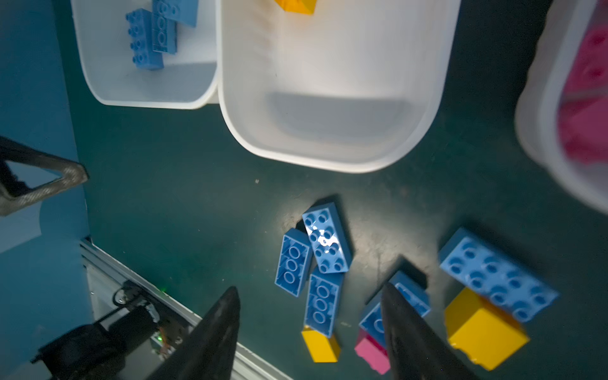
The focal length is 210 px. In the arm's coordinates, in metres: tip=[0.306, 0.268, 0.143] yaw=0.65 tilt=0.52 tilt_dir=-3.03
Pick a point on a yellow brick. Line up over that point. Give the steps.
Yellow brick: at (486, 334)
Going straight down, the gripper lands at: (362, 203)
Gap right in the image ≈ 0.101 m
Gap up in the image ≈ -0.073 m
Image right, in the arm's axes = (cos(yaw), sin(yaw)) = (cos(0.65), sin(0.65)) = (0.796, 0.605)
Image up, in the arm's axes = (-sin(yaw), cos(yaw)) = (-0.605, 0.796)
Move = gap right × image right + gap up × image up = 0.101 × (0.796, 0.605) + (-0.073) × (-0.605, 0.796) = (0.125, 0.003) m
New position = tip + move = (0.306, 0.268) + (0.125, 0.003) = (0.431, 0.271) m
Length of the move = √(0.125² + 0.003²) = 0.125 m
Lined up to begin with (within 0.02 m)? 0.125 ≥ 0.02, so no
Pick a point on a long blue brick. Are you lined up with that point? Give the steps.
Long blue brick: at (296, 251)
Going straight down, the gripper lands at: (362, 203)
Gap right in the image ≈ -0.066 m
Gap up in the image ≈ -0.058 m
Image right, in the arm's axes = (cos(yaw), sin(yaw)) = (cos(0.65), sin(0.65)) = (0.796, 0.605)
Image up, in the arm's axes = (-sin(yaw), cos(yaw)) = (-0.605, 0.796)
Move = gap right × image right + gap up × image up = -0.066 × (0.796, 0.605) + (-0.058) × (-0.605, 0.796) = (-0.017, -0.086) m
New position = tip + move = (0.306, 0.268) + (-0.017, -0.086) = (0.289, 0.182) m
Length of the move = √((-0.017)² + (-0.086)²) = 0.088 m
Lined up (within 0.02 m)? 0.088 ≥ 0.02, so no
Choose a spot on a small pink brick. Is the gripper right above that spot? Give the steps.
Small pink brick: at (368, 349)
Going straight down, the gripper lands at: (362, 203)
Gap right in the image ≈ 0.018 m
Gap up in the image ≈ -0.125 m
Image right, in the arm's axes = (cos(yaw), sin(yaw)) = (cos(0.65), sin(0.65)) = (0.796, 0.605)
Image up, in the arm's axes = (-sin(yaw), cos(yaw)) = (-0.605, 0.796)
Move = gap right × image right + gap up × image up = 0.018 × (0.796, 0.605) + (-0.125) × (-0.605, 0.796) = (0.090, -0.089) m
New position = tip + move = (0.306, 0.268) + (0.090, -0.089) = (0.396, 0.179) m
Length of the move = √(0.090² + (-0.089)²) = 0.127 m
Lined up (within 0.02 m)? 0.127 ≥ 0.02, so no
